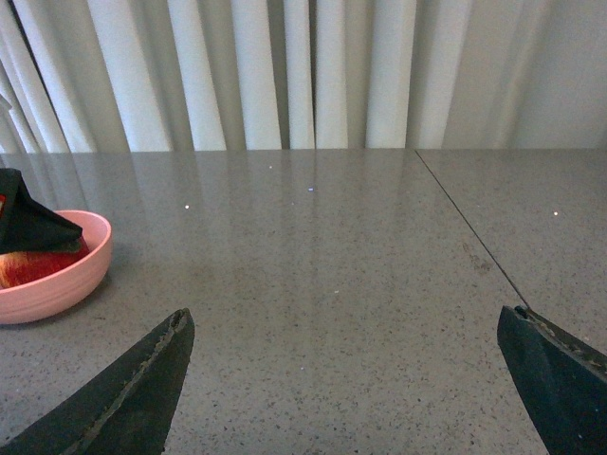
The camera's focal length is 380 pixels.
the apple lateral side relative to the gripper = Left
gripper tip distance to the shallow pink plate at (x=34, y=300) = 29.0 cm
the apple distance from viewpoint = 30.7 cm
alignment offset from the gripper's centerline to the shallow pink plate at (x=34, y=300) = 21.7 cm left; 12.2 cm down
